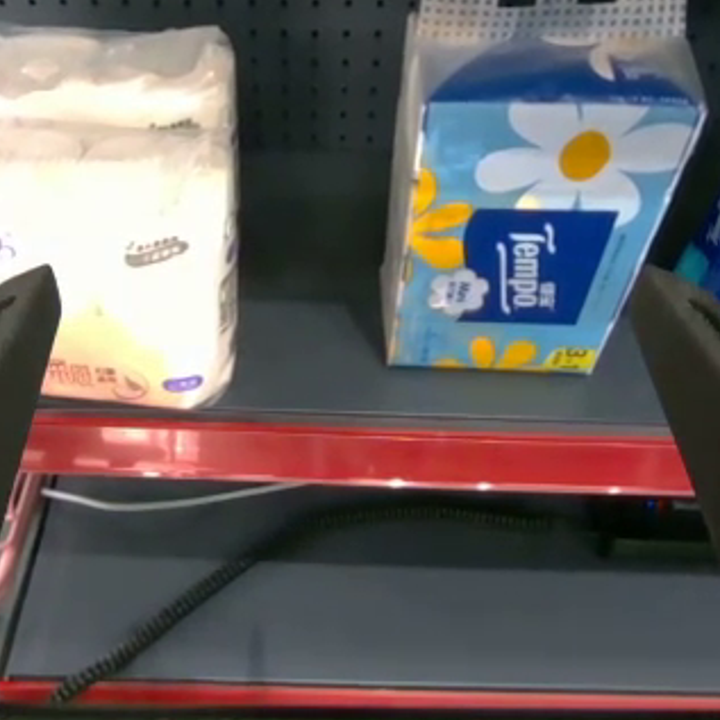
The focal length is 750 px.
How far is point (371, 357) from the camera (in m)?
0.503
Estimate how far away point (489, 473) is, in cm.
47.4
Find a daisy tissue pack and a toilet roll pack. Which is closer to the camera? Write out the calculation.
Daisy tissue pack: at (550, 103), depth ≈ 35.1 cm
Toilet roll pack: at (76, 180), depth ≈ 38.7 cm
Comparison: 35.1 < 38.7
Closer to the camera: daisy tissue pack
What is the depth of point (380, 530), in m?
0.857
